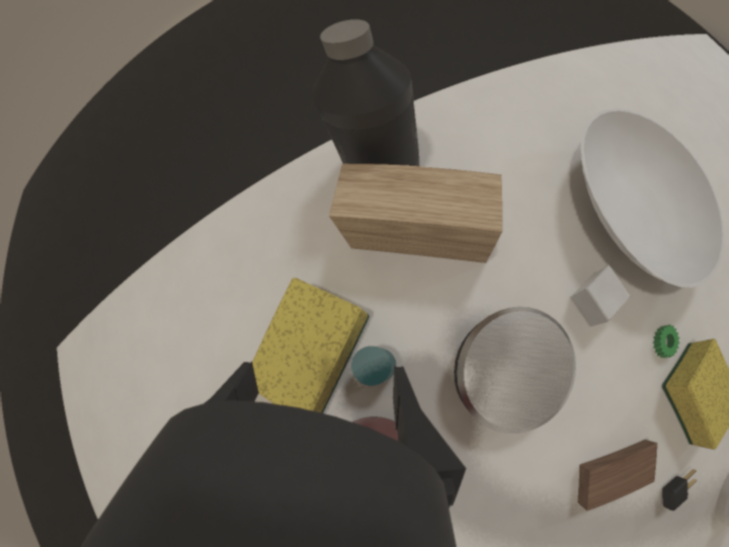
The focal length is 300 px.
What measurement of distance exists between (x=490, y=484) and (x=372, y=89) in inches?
11.30

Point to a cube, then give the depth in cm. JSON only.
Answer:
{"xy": [600, 297], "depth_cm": 17.2}

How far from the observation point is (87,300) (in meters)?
1.224

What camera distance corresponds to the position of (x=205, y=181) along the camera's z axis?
3.960ft

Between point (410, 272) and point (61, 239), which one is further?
point (61, 239)

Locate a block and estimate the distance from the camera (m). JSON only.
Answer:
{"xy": [419, 211], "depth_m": 0.185}

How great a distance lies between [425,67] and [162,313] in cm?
139.8

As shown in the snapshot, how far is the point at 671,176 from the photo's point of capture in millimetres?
188

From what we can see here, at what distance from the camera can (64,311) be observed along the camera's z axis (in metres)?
1.276

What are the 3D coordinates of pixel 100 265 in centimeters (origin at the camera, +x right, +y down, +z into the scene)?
(-148.7, -4.3, 126.2)

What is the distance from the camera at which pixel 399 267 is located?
24.2 cm

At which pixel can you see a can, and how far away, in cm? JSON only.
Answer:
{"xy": [515, 370], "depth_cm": 17.0}

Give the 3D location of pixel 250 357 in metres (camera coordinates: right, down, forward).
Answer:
(-0.100, 0.073, 0.247)

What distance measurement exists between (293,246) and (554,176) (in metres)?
0.252

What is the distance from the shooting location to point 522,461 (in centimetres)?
17.8

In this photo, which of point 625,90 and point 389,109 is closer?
point 389,109

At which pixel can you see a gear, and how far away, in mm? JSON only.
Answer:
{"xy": [670, 341], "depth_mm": 165}

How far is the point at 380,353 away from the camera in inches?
7.64

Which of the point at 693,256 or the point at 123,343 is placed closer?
the point at 693,256

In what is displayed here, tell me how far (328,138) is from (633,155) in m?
1.080

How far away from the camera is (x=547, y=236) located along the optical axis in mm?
222

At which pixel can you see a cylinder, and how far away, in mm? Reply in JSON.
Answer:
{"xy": [373, 365], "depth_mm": 193}

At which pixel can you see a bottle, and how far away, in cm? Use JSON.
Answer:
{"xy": [366, 99], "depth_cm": 16.6}
